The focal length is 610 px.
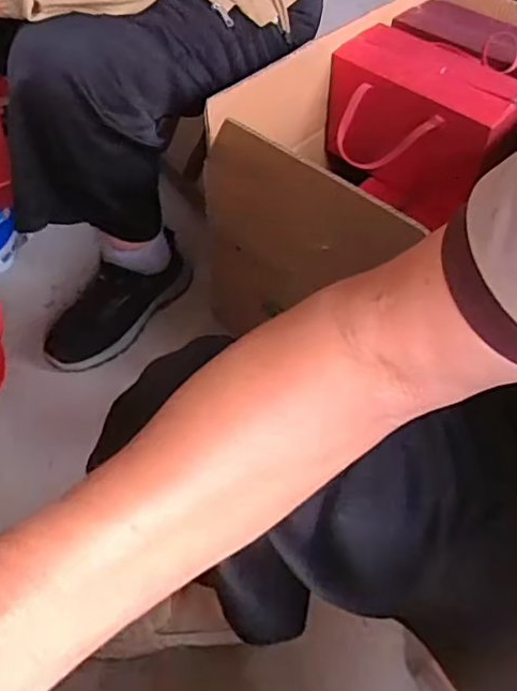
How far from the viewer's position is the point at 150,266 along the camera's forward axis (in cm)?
94.3

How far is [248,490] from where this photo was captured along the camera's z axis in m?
0.320

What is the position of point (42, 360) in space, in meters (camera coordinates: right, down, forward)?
(-0.324, 0.006, 0.975)

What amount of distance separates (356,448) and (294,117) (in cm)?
65.4

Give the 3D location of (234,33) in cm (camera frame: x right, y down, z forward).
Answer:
(-3.3, -41.8, 74.2)

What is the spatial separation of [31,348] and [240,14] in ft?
1.956

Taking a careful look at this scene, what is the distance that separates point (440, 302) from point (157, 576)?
17.6cm

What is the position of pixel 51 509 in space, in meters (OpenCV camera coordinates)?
(-0.089, 0.064, 0.297)

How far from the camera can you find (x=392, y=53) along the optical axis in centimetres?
79.3

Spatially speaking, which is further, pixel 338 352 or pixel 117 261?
pixel 117 261

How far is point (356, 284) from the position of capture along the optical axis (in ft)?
1.120

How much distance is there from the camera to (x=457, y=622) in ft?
1.554

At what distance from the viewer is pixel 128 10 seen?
618 mm

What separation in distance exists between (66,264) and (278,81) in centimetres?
52.1

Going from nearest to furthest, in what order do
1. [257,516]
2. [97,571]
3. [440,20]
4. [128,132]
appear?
[97,571] < [257,516] < [128,132] < [440,20]

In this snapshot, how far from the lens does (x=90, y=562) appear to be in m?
0.288

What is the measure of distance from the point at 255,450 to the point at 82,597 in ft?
0.299

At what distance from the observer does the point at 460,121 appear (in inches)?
29.05

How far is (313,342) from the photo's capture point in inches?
12.91

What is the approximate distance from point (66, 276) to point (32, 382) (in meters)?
0.220

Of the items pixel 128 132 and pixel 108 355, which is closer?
pixel 128 132

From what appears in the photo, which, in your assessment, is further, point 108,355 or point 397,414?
point 108,355

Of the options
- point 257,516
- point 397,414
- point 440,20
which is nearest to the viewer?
point 257,516
